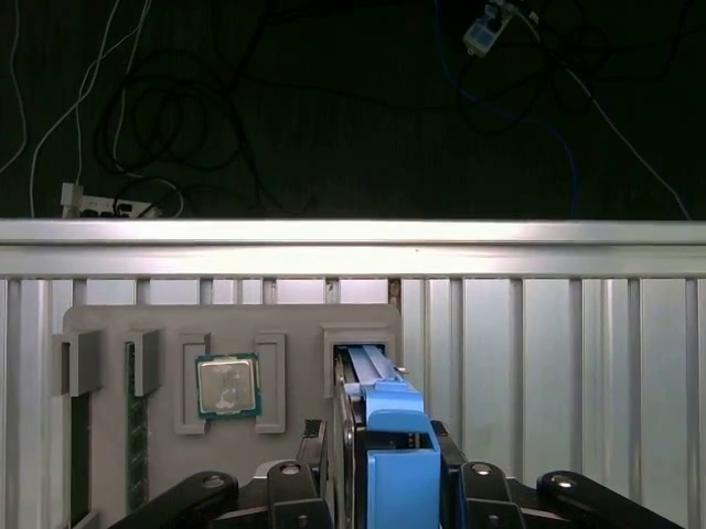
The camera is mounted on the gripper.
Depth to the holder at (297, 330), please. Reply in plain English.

The estimated depth of the holder at (297, 330) from the camera is 26.5 centimetres.

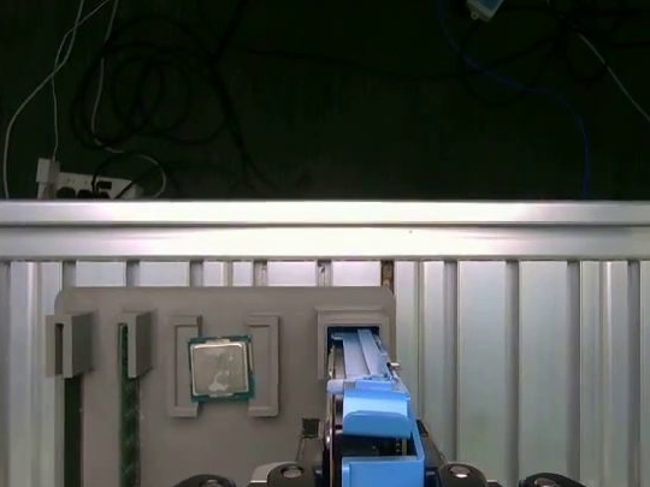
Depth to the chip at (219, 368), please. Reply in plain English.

The estimated depth of the chip at (219, 368) from the camera is 27.6 centimetres.

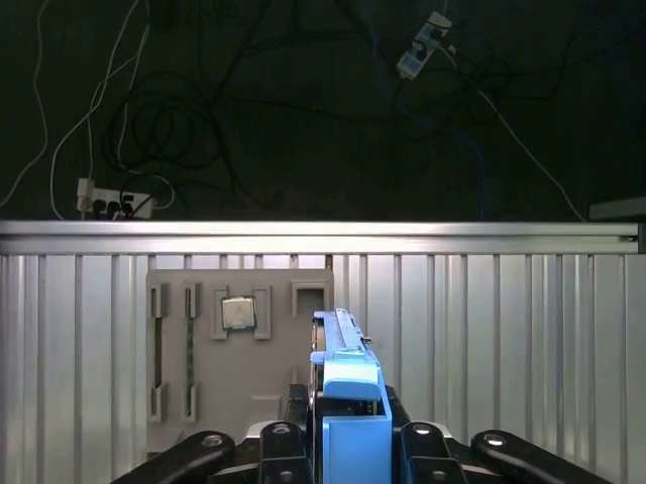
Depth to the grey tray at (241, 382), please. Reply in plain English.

The estimated depth of the grey tray at (241, 382) from the camera is 43.9 centimetres.

